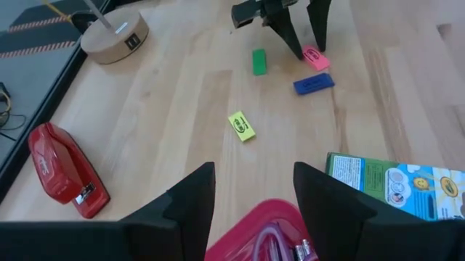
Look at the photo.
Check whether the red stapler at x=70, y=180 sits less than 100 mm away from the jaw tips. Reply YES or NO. NO
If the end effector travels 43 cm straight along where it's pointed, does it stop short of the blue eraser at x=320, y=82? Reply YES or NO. NO
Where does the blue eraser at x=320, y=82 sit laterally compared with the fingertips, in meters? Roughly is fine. Should be 0.10 m to the right.
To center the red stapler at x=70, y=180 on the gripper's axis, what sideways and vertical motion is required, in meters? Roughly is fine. You'd move 0.21 m to the left and 0.09 m down.
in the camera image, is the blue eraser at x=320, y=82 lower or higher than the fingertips The blue eraser at x=320, y=82 is higher in the camera image.
